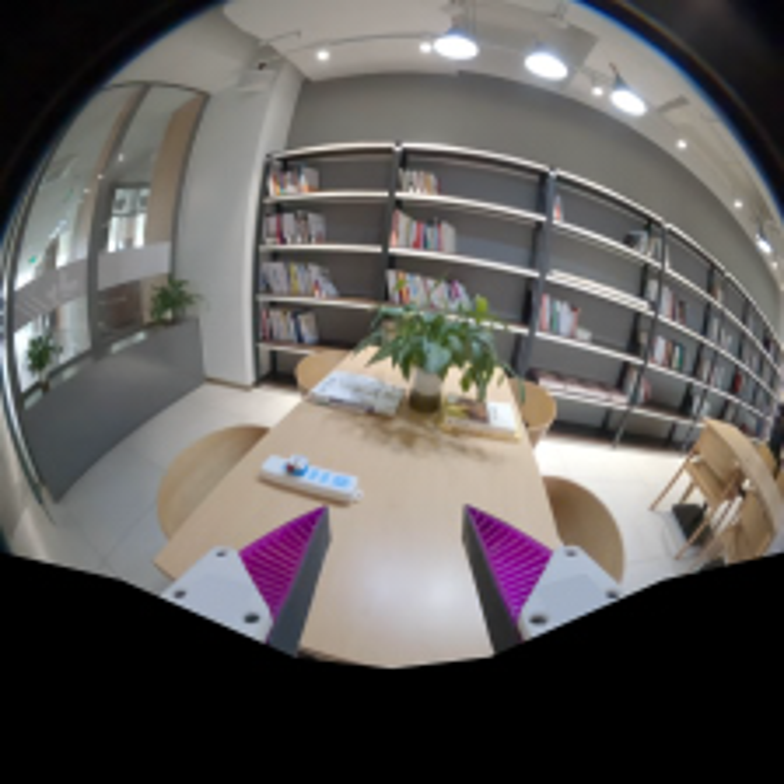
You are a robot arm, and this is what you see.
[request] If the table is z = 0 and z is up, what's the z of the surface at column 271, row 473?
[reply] 2.7 centimetres
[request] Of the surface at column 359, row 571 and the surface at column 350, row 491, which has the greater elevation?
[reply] The surface at column 350, row 491
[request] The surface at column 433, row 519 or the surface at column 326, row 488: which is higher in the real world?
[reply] The surface at column 326, row 488
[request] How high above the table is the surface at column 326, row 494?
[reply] 1.9 centimetres
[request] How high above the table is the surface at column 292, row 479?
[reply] 2.9 centimetres
